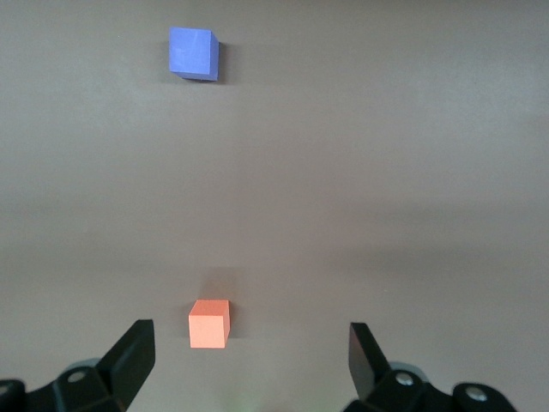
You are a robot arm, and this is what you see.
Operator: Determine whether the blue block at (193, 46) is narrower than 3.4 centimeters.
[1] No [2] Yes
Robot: [1] No
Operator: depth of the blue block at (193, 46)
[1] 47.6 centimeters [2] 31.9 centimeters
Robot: [1] 47.6 centimeters
